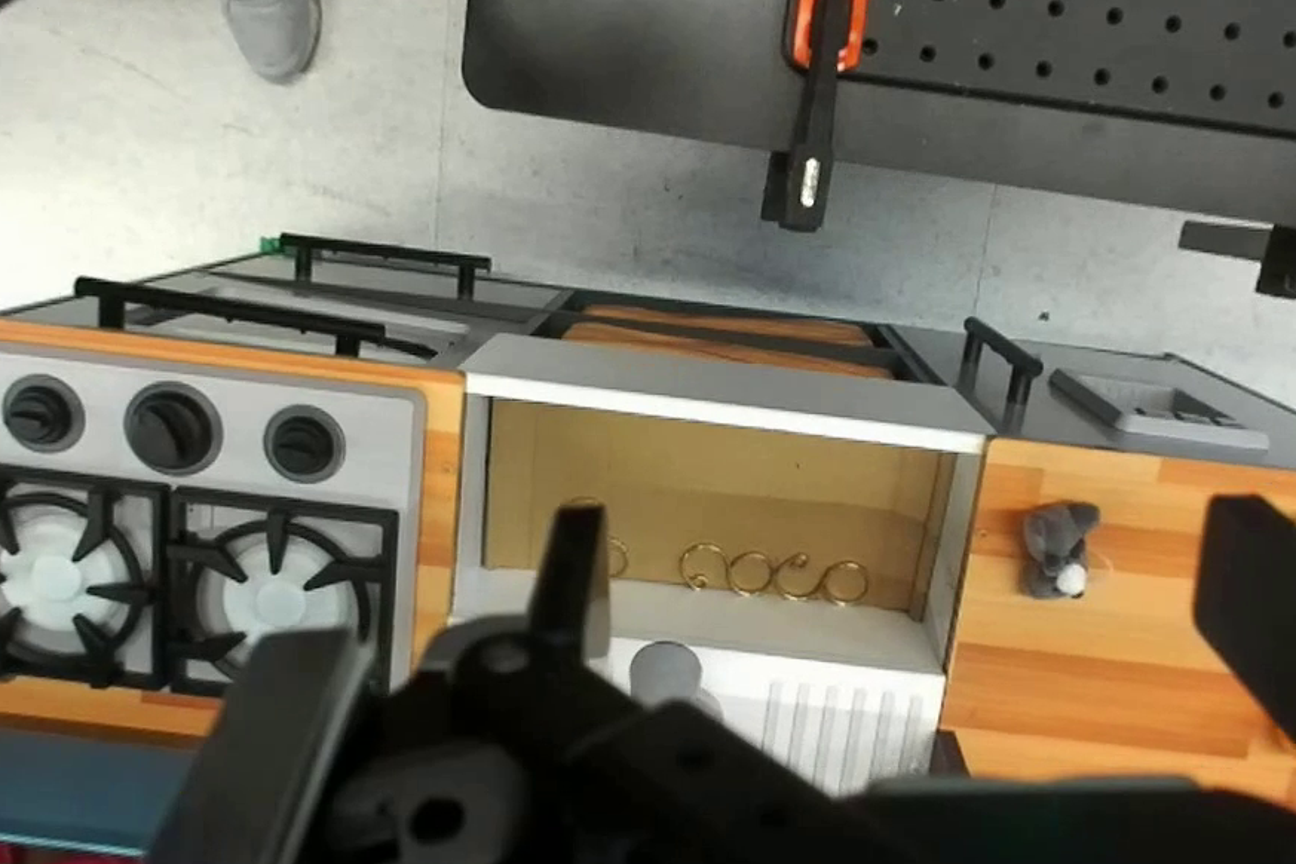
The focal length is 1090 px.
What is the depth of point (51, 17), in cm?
117.3
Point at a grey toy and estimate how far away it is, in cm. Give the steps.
Location: (1059, 524)
Edges: (1061, 502), (1061, 596)
Apparent size = 596 − 502 = 94 px
Physical size ≈ 6.0 cm
Distance = focal length × physical size / apparent size = 1090 × 6.0 / 94 = 69.6 cm
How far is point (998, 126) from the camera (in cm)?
51.4
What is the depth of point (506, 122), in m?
1.194
